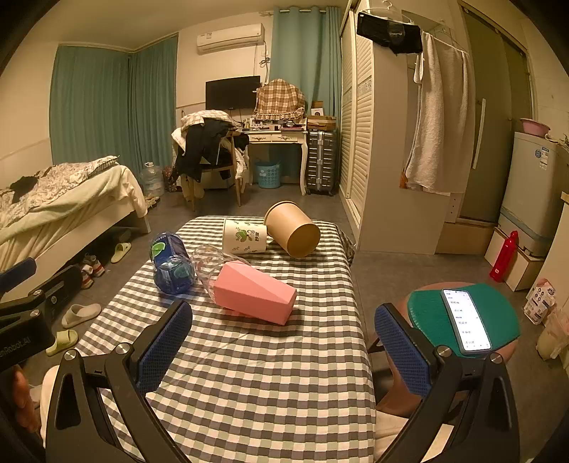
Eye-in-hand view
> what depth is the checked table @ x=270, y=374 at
about 20.8 cm
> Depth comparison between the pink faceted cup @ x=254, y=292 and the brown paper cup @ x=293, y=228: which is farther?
the brown paper cup
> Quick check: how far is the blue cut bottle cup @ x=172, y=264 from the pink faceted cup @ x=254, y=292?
about 13.7 cm
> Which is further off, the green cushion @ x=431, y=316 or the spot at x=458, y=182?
the spot at x=458, y=182
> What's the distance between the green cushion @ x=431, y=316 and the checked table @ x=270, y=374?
about 30.4 cm
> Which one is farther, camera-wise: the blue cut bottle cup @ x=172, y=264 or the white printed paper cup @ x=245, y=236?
the white printed paper cup
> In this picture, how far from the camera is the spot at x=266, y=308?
about 25.6 cm
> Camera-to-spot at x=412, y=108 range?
about 91.8 cm
